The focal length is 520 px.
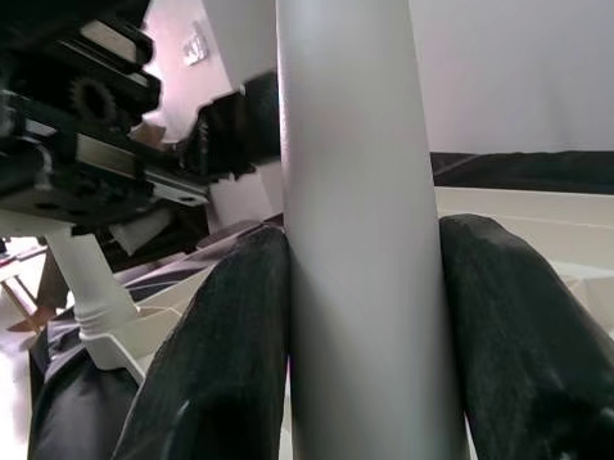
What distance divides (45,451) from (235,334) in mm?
434

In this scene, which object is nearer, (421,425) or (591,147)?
(421,425)

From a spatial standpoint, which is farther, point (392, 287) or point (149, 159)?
point (149, 159)

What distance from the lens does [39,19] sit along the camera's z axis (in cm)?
8.0

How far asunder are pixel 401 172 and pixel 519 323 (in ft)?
0.115

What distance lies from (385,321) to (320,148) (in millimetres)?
32

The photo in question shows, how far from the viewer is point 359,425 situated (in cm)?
7.7

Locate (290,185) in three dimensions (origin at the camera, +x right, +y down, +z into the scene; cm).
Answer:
(-0.3, -0.8, 9.3)

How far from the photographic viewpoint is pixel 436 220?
0.091 meters

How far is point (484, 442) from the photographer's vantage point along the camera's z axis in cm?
6.7

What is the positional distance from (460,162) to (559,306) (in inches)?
30.22

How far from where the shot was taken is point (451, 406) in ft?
0.256

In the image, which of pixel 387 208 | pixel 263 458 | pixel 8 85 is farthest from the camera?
pixel 8 85

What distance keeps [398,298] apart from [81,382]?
47.5 centimetres

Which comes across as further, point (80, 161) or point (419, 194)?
point (80, 161)

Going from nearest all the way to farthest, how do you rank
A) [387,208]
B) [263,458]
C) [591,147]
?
[263,458] < [387,208] < [591,147]

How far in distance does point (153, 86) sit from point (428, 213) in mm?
102

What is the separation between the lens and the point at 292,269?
8.8 centimetres

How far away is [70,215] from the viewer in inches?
5.64

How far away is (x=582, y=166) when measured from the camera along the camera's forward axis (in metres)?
0.635

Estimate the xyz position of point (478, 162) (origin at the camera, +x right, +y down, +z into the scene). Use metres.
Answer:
(0.258, -0.102, 0.768)

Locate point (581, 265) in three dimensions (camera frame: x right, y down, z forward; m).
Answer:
(0.217, 0.028, 0.405)

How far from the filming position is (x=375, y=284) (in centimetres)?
8.0
